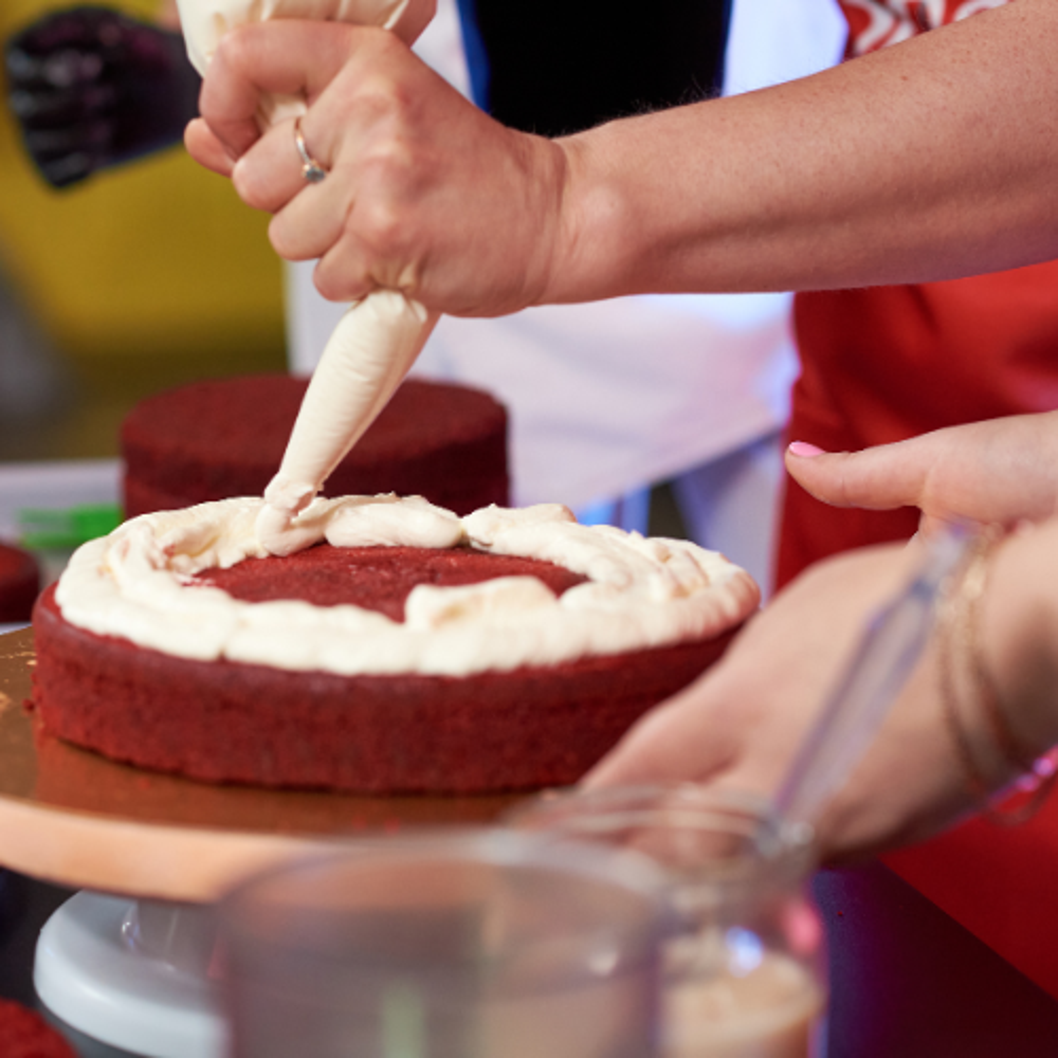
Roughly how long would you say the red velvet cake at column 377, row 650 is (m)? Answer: 0.196
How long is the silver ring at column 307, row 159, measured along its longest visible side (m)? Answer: 0.021
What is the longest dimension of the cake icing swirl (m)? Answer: 0.202
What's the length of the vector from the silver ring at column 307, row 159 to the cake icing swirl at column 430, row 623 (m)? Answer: 0.168
